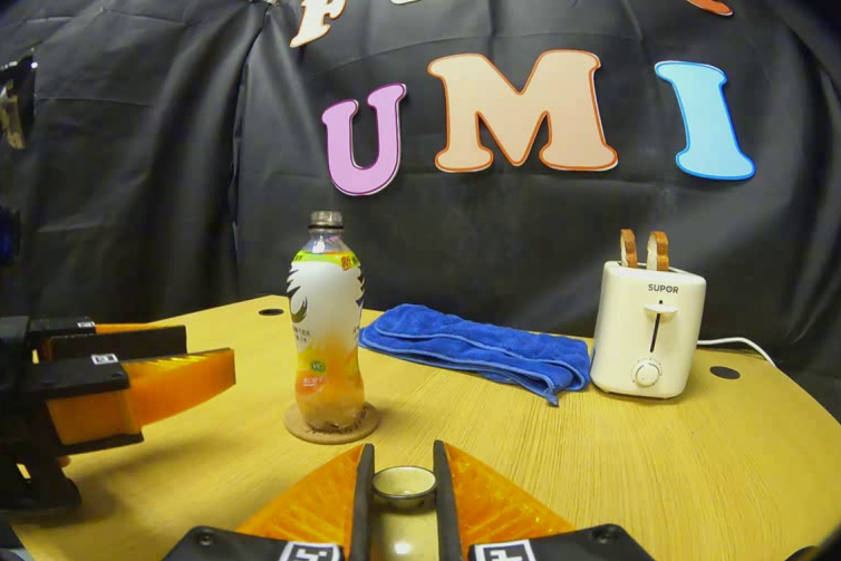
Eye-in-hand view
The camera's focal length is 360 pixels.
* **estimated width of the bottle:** 5 centimetres
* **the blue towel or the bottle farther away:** the blue towel
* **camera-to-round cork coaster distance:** 29 centimetres
